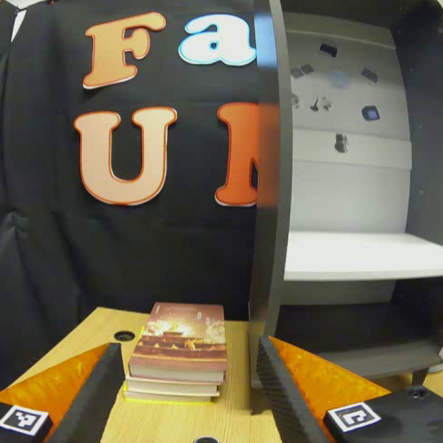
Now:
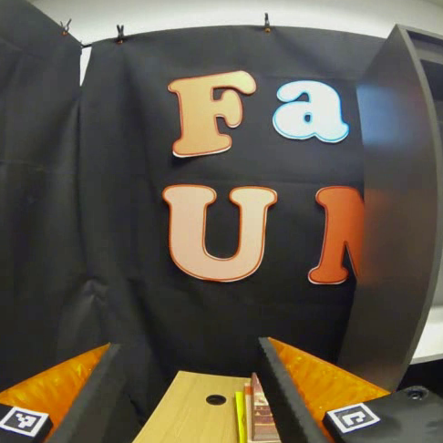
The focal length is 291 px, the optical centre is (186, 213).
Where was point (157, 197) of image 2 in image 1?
[70, 127]
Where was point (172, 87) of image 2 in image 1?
[89, 32]
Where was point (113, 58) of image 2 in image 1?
[44, 16]
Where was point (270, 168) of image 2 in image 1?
[175, 92]
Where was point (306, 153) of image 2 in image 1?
[212, 76]
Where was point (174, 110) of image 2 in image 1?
[88, 50]
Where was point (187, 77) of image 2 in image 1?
[103, 22]
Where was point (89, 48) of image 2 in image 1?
[24, 11]
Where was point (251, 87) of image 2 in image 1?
[160, 24]
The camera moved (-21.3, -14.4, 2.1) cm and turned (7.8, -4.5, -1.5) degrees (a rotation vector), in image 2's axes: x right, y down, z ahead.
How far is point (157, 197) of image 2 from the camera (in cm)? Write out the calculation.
Same point in image 1: (70, 127)
Lens distortion: too large to triangulate
Depth: about 92.6 cm
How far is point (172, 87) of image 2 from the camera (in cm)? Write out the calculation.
Same point in image 1: (89, 32)
Lens distortion: too large to triangulate
Depth: about 89.7 cm
